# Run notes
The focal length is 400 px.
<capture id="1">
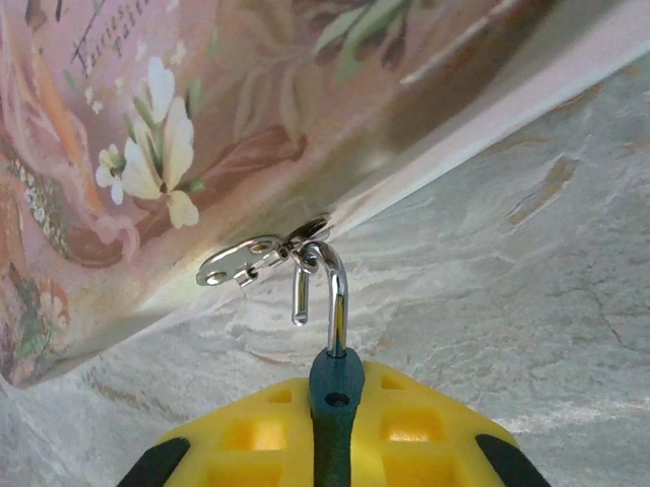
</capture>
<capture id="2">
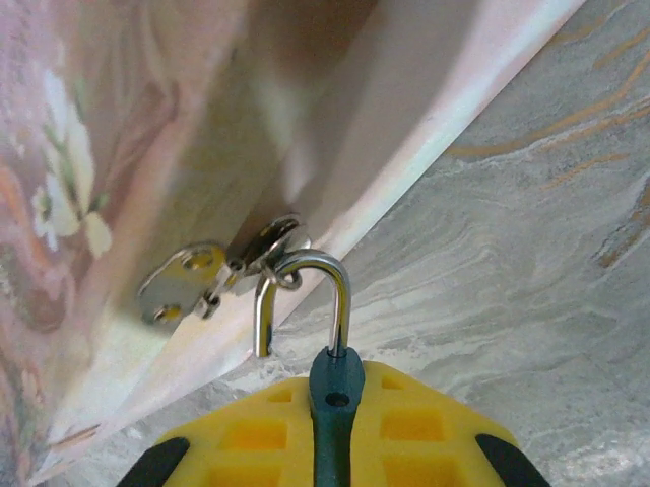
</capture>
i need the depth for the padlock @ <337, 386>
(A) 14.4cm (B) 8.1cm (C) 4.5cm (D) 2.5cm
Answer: B
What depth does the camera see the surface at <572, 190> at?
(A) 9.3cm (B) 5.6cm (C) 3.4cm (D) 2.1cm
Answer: A
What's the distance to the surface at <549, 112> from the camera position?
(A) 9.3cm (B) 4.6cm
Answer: A
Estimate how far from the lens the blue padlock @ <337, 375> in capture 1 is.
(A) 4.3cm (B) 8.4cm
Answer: B
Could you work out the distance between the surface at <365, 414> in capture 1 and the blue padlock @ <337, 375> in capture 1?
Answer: 1.5cm
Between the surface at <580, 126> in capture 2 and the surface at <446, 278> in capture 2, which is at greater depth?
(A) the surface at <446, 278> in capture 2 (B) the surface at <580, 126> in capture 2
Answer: A
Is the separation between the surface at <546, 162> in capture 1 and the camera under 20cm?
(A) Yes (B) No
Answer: A
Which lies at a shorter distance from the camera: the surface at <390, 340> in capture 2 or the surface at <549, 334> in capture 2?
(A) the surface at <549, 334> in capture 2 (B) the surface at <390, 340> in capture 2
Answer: A
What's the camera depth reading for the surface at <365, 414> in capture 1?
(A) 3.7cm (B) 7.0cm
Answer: B
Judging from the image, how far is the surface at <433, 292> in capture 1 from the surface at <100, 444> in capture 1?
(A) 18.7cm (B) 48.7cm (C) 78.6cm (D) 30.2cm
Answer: D
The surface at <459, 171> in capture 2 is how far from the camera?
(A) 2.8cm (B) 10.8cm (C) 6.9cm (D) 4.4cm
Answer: B
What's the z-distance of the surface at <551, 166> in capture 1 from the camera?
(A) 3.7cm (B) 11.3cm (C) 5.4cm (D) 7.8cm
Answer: B
